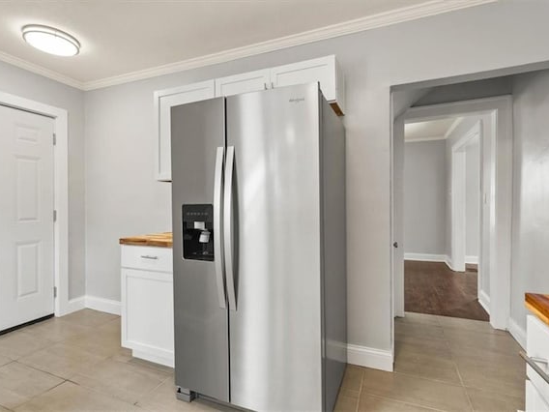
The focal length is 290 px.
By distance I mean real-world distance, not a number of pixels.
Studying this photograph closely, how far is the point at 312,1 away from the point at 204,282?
1997 millimetres

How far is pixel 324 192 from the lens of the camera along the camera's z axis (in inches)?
59.2

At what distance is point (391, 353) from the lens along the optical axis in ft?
6.88

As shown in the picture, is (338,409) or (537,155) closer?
(338,409)

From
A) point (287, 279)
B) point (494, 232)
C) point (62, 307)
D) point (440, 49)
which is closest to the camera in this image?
point (287, 279)

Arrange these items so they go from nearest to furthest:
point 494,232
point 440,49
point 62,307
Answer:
point 440,49
point 494,232
point 62,307

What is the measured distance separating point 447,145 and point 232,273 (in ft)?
19.4

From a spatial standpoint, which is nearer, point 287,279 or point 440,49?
point 287,279

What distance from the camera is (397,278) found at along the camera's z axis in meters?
3.09

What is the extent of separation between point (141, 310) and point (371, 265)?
69.6 inches

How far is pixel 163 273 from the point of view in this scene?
81.3 inches

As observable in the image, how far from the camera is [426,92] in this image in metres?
2.77

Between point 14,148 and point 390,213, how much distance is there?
350 cm

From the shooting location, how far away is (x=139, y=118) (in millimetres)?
3127

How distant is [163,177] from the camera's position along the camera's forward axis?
252 centimetres

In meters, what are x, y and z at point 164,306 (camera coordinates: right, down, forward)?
(-0.78, 0.72, 2.07)

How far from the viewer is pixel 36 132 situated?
9.88ft

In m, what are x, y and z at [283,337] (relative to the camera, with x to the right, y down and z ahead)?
(0.05, 0.69, 1.51)

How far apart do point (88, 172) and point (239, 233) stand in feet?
9.04

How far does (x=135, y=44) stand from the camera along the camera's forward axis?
254 cm

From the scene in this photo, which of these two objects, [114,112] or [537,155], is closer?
[537,155]

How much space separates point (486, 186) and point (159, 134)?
11.1 ft

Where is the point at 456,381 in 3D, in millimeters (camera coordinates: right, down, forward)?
(1242, 1194, 1920)
